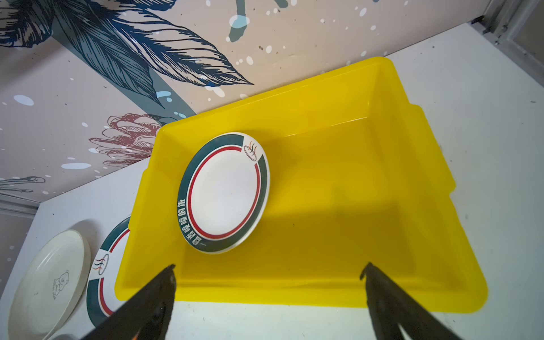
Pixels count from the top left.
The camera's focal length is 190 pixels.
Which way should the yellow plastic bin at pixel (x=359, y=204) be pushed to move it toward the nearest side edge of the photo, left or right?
right
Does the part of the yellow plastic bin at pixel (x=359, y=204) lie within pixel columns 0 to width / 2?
no
